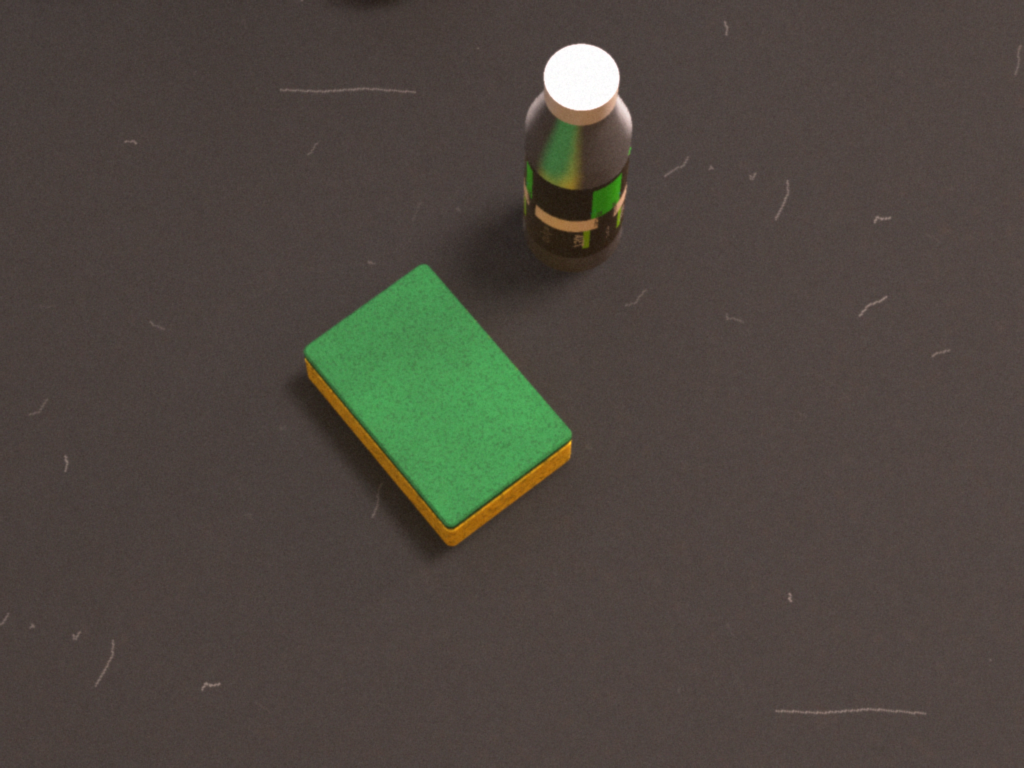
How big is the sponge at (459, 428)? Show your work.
Real size: about 10.8 cm
Opposite edges: (360, 308), (517, 498)
Size in pixels = sqrt((517 - 360)^2 + (498 - 308)^2) = 246 px
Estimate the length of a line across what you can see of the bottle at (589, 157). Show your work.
Real size: about 4.4 cm
Opposite edges: (524, 156), (628, 159)
Size in pixels = sqrt((628 - 524)^2 + (159 - 156)^2) = 104 px
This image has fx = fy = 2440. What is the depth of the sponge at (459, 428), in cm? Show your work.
Depth = focal length * real size / size in pixels = 2440 * 10.8 / 246 = 107.1 cm
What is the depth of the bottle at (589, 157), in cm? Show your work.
Depth = focal length * real size / size in pixels = 2440 * 4.4 / 104 = 103.2 cm
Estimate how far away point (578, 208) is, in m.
1.040
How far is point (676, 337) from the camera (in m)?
1.089
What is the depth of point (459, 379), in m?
1.050
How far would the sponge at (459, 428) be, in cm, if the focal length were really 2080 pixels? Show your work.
Depth = focal length * real size / size in pixels = 2080 * 10.8 / 246 = 91.3 cm
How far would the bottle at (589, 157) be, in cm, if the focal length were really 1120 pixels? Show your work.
Depth = focal length * real size / size in pixels = 1120 * 4.4 / 104 = 47.4 cm
